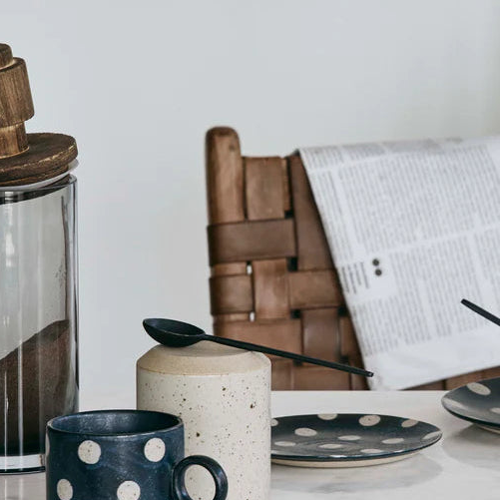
* **line length the black ceramic spoon seen at x=199, y=334 to the point at x=408, y=435:** 21 cm
* **Distance (the ceramic canister lid seen at x=202, y=359, the navy polka dot plate seen at x=347, y=438):** 22 cm
* **Distance (the point at x=105, y=399, the navy dotted mug seen at x=120, y=484):** 47 cm
* **distance camera to the ceramic canister lid seen at x=202, y=359:** 108 cm
* **lens-to-black ceramic spoon seen at x=199, y=334 distance:** 113 cm
